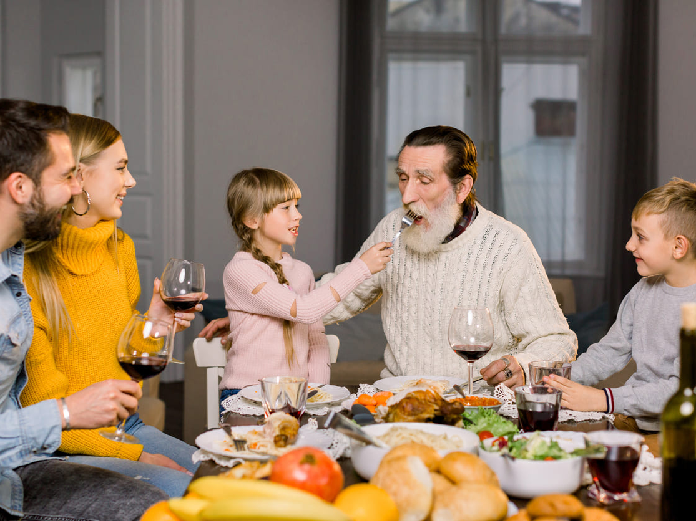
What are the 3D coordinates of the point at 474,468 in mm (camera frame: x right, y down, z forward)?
(165, 273, 964)

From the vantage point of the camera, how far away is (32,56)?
7253mm

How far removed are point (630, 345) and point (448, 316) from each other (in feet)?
1.82

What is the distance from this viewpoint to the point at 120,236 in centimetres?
212

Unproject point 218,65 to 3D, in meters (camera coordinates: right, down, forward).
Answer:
(-1.00, -1.52, 5.73)

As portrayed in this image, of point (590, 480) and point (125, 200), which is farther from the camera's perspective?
point (125, 200)

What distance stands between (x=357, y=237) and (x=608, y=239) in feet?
6.87

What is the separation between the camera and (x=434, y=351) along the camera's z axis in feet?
7.34

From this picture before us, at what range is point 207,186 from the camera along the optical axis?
574 cm

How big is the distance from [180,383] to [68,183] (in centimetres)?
437

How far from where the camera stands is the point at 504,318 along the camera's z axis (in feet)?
7.28

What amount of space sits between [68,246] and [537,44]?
5.14 meters

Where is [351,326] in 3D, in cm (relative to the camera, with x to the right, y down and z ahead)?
(2, 38, 423)

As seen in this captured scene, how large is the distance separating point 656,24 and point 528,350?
188 inches

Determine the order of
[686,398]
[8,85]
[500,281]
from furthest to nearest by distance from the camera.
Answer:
1. [8,85]
2. [500,281]
3. [686,398]

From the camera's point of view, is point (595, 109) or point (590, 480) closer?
point (590, 480)

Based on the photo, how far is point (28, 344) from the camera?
1464 millimetres

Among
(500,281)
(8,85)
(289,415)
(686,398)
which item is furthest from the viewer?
(8,85)

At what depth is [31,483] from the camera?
1468 millimetres

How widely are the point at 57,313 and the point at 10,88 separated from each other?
6.43m

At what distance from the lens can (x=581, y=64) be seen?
611 cm

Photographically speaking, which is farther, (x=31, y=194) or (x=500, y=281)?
(x=500, y=281)

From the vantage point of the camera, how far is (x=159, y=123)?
17.1 ft
